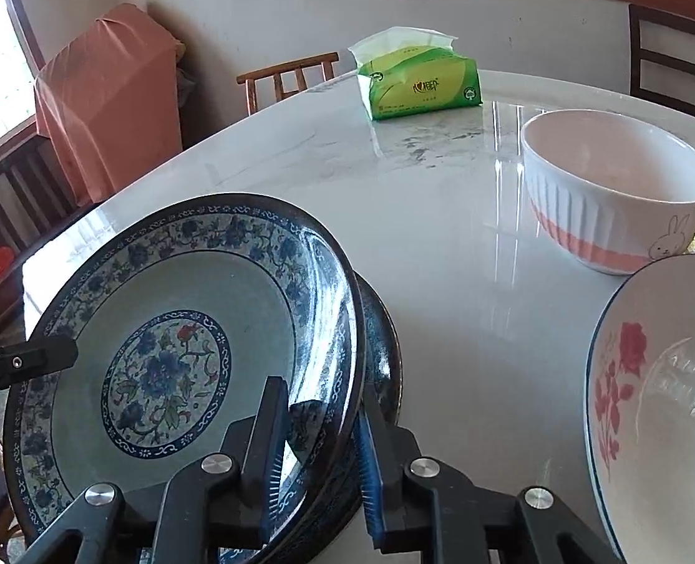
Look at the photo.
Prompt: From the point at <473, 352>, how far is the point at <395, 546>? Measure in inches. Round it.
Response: 4

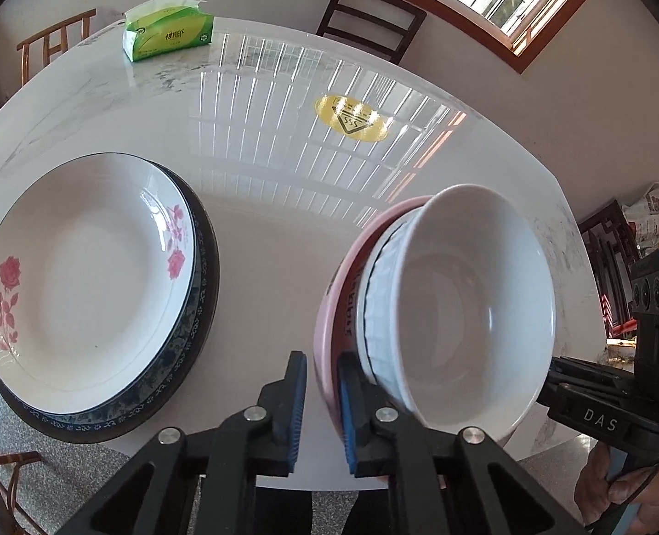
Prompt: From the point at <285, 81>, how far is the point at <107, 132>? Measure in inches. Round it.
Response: 9

